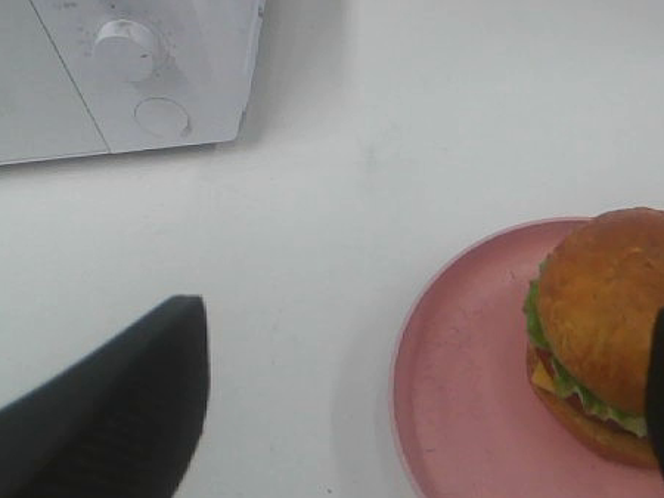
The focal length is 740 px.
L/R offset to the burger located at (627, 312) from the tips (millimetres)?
Something like 86 millimetres right.
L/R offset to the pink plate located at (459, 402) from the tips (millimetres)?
Something like 18 millimetres right.
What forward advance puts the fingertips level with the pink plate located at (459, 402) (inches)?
It's 8.8 inches.
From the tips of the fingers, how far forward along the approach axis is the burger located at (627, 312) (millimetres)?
Approx. 170 millimetres.
